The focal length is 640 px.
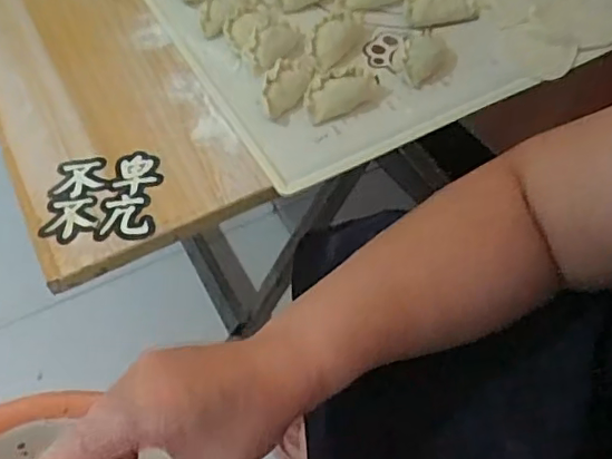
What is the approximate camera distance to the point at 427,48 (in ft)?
1.60

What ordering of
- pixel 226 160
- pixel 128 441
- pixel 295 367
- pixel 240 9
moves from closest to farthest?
pixel 128 441
pixel 295 367
pixel 226 160
pixel 240 9

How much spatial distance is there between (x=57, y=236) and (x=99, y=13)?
0.23 meters

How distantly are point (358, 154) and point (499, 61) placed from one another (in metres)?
0.15

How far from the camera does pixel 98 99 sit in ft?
1.65

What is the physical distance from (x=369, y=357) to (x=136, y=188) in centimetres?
19.9

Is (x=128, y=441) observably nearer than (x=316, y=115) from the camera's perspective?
Yes

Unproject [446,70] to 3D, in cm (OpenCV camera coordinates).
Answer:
(10.7, -12.1, 49.0)

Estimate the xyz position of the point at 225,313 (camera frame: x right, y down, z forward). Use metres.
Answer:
(-0.116, 0.121, 0.929)

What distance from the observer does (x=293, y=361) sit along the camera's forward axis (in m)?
0.32

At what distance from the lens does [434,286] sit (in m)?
0.37

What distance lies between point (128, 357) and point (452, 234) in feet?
2.35

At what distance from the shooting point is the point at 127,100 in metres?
0.50

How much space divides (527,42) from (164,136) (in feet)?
0.96

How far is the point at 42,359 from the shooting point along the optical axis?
93.2 centimetres

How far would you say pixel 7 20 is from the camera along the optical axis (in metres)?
0.55

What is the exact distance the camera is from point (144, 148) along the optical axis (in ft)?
1.53

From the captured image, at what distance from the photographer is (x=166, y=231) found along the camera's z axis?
42.3cm

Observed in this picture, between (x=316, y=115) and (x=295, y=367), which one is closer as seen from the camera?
(x=295, y=367)

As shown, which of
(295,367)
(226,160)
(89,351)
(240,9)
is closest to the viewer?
(295,367)

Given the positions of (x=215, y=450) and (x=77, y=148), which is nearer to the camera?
(x=215, y=450)

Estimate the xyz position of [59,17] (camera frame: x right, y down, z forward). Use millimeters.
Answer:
(-212, -183, 555)

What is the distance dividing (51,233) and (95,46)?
0.19m
